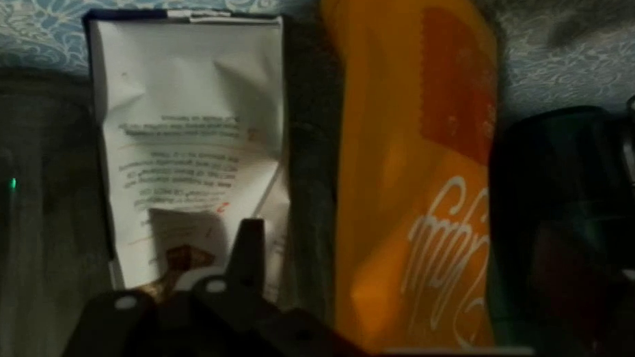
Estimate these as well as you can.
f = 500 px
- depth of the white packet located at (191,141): 6in.
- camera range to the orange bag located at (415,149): 6in.
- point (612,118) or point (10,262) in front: Point (10,262).
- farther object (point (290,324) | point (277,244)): Point (277,244).
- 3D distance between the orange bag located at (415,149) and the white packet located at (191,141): 3in.
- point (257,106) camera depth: 7in.
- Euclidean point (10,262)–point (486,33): 8in.
